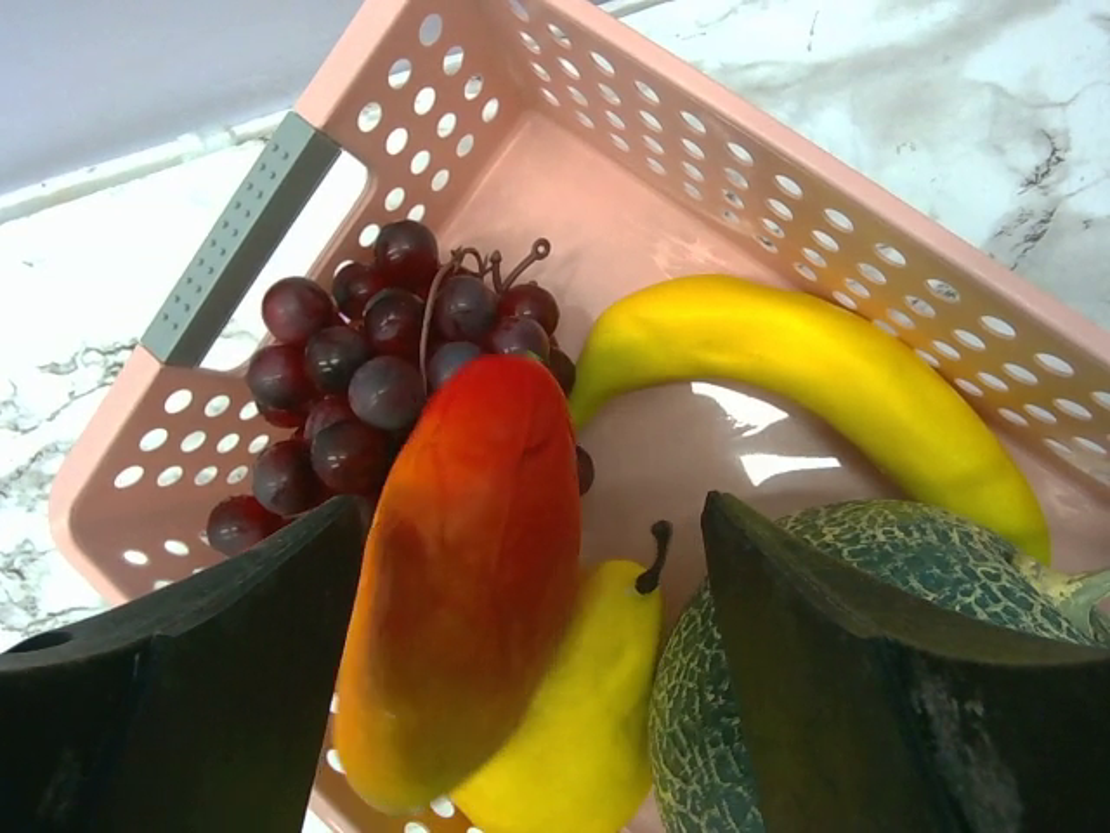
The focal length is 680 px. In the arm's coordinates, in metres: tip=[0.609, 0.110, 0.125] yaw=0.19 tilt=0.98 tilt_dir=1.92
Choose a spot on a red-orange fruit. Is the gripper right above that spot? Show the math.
Red-orange fruit: pixel (460, 592)
Spot straight below the gripper: (532, 510)
Error right in the picture ≈ -0.012 m
Error up in the picture ≈ -0.016 m
Picture right, in the arm's axes = (cos(yaw), sin(yaw)) = (cos(0.19), sin(0.19)) = (0.982, 0.189)
Picture up, in the arm's axes = (-sin(yaw), cos(yaw)) = (-0.189, 0.982)
Move = error right × picture right + error up × picture up = -0.012 × (0.982, 0.189) + (-0.016) × (-0.189, 0.982) = (-0.009, -0.018) m
New position = tip + move = (0.609, 0.110) + (-0.009, -0.018) = (0.600, 0.092) m
Distance to move = √((-0.009)² + (-0.018)²) = 0.02012 m
Lined up (within 0.02 m)? 0.02012 ≥ 0.02, so no
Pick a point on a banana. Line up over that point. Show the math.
Banana: pixel (816, 372)
Spot straight below the gripper: (532, 510)
Error right in the picture ≈ 0.069 m
Error up in the picture ≈ 0.038 m
Picture right, in the arm's axes = (cos(yaw), sin(yaw)) = (cos(0.19), sin(0.19)) = (0.982, 0.189)
Picture up, in the arm's axes = (-sin(yaw), cos(yaw)) = (-0.189, 0.982)
Move = error right × picture right + error up × picture up = 0.069 × (0.982, 0.189) + 0.038 × (-0.189, 0.982) = (0.061, 0.050) m
New position = tip + move = (0.609, 0.110) + (0.061, 0.050) = (0.670, 0.160) m
Distance to move = √(0.061² + 0.050²) = 0.079 m
Already lined up (within 0.02 m)? 0.079 ≥ 0.02, so no
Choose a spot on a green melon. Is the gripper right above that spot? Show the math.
Green melon: pixel (699, 748)
Spot straight below the gripper: (532, 510)
Error right in the picture ≈ 0.035 m
Error up in the picture ≈ -0.052 m
Picture right, in the arm's axes = (cos(yaw), sin(yaw)) = (cos(0.19), sin(0.19)) = (0.982, 0.189)
Picture up, in the arm's axes = (-sin(yaw), cos(yaw)) = (-0.189, 0.982)
Move = error right × picture right + error up × picture up = 0.035 × (0.982, 0.189) + (-0.052) × (-0.189, 0.982) = (0.044, -0.044) m
New position = tip + move = (0.609, 0.110) + (0.044, -0.044) = (0.653, 0.066) m
Distance to move = √(0.044² + (-0.044)²) = 0.062 m
Lined up (within 0.02 m)? 0.062 ≥ 0.02, so no
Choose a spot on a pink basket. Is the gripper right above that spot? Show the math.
Pink basket: pixel (694, 157)
Spot straight below the gripper: (532, 510)
Error right in the picture ≈ 0.036 m
Error up in the picture ≈ 0.096 m
Picture right, in the arm's axes = (cos(yaw), sin(yaw)) = (cos(0.19), sin(0.19)) = (0.982, 0.189)
Picture up, in the arm's axes = (-sin(yaw), cos(yaw)) = (-0.189, 0.982)
Move = error right × picture right + error up × picture up = 0.036 × (0.982, 0.189) + 0.096 × (-0.189, 0.982) = (0.017, 0.101) m
New position = tip + move = (0.609, 0.110) + (0.017, 0.101) = (0.626, 0.211) m
Distance to move = √(0.017² + 0.101²) = 0.102 m
Lined up (within 0.02 m)? 0.102 ≥ 0.02, so no
